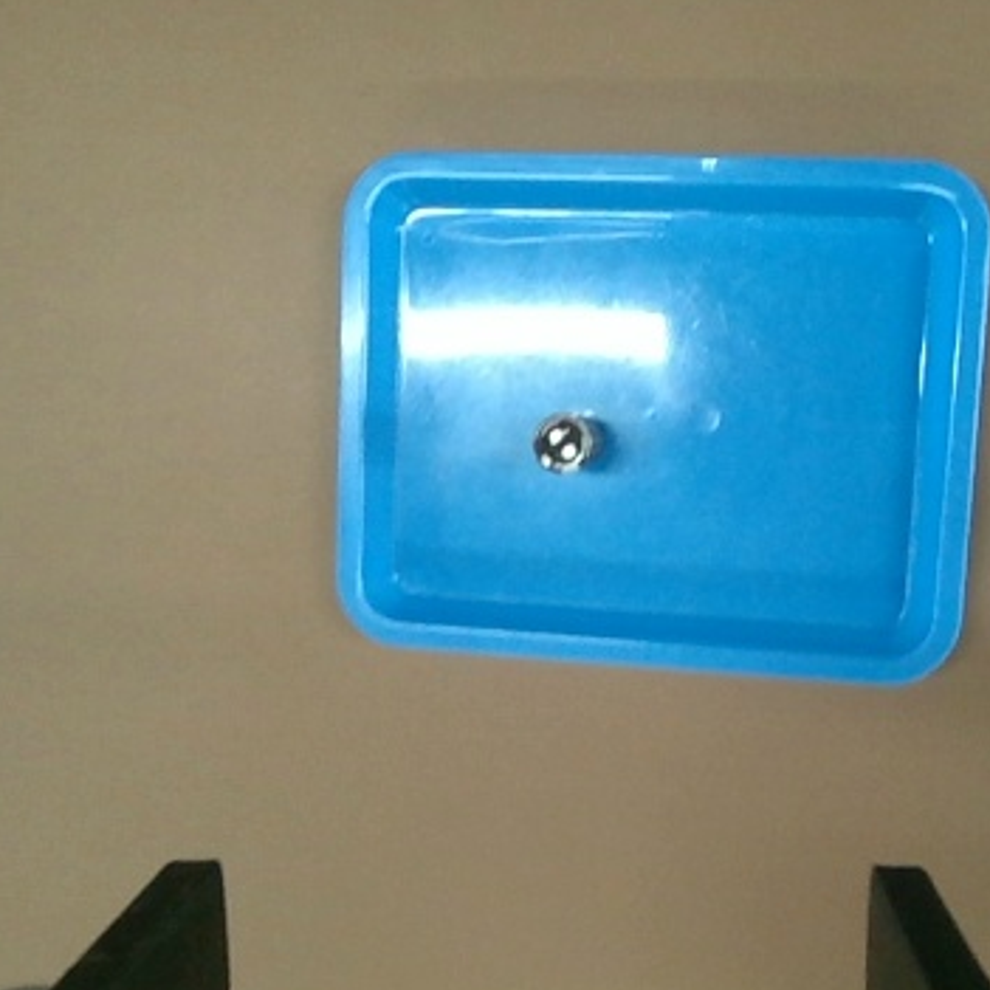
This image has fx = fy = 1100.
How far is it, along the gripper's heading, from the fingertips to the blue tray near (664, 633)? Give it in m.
0.426 metres
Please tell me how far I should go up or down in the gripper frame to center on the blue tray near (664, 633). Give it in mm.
40 millimetres down
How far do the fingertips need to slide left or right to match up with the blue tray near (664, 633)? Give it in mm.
36 millimetres right
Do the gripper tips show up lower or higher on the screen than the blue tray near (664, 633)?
lower
